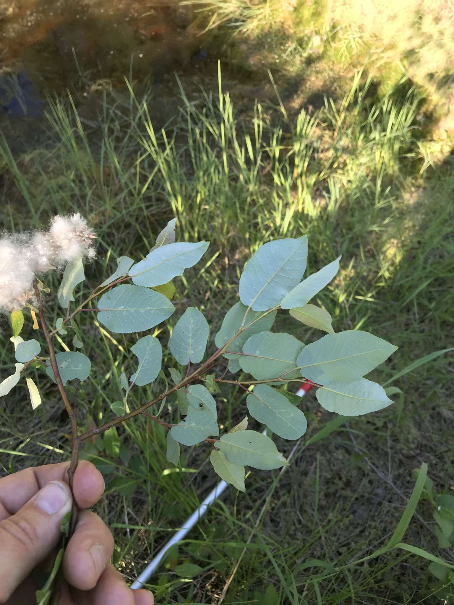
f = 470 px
Input: distance camera the green leaf at 343,356
Round it. Use a full sentence.
Output: The z-distance from the camera to the green leaf at 343,356 is 10 inches.
Input: How much is the distance from the surface at 121,326 to the green leaf at 343,356? Round it. Use a full sentence.
Output: The distance of the surface at 121,326 from the green leaf at 343,356 is about 5 inches.
Input: How far away does the yellowing leaf at 313,317 sit from the point where this was shot? Round it. Use a full sentence.
Output: By my estimate, the yellowing leaf at 313,317 is 10 inches from the camera.
Input: what is distance of the surface at 203,411 to the camera
Round it. Use a full sentence.
Output: The estimated depth of the surface at 203,411 from the camera is 11 inches.
Input: What depth would a depth sensor at the camera report for the surface at 196,327? Round it. Use a full sentence.
Output: By my estimate, the surface at 196,327 is 12 inches from the camera.
